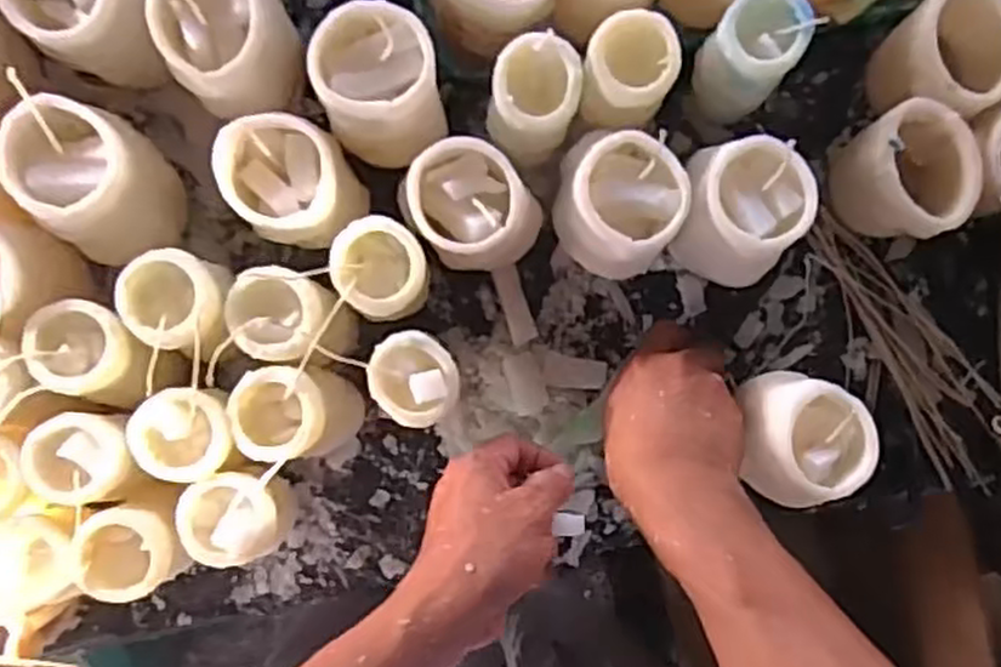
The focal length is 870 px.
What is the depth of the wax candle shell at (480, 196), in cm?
51.9
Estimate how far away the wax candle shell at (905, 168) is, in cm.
55.2
